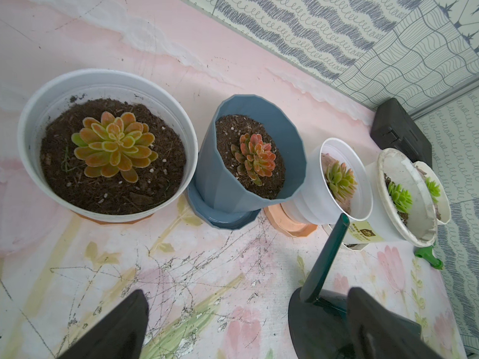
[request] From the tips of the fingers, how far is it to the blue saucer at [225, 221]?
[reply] 237 mm.
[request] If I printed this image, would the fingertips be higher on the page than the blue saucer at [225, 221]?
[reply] No.
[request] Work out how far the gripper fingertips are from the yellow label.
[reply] 365 mm.
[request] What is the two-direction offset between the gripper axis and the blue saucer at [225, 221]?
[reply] Left by 35 mm / down by 112 mm.
